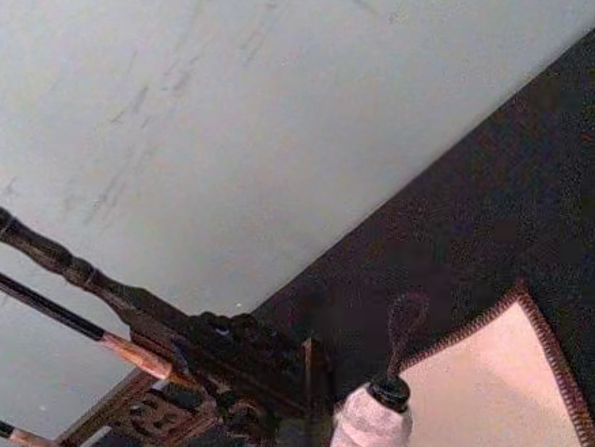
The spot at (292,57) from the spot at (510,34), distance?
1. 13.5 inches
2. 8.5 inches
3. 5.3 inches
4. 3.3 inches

3. 5.3 inches

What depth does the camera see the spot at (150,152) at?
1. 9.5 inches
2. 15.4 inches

2. 15.4 inches

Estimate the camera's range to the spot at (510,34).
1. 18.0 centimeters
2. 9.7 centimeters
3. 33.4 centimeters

3. 33.4 centimeters

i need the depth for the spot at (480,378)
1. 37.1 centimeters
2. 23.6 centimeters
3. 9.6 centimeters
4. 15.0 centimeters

2. 23.6 centimeters

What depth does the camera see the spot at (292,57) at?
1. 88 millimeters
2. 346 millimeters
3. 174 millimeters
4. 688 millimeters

2. 346 millimeters

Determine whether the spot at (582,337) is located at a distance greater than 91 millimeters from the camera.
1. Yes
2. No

1. Yes

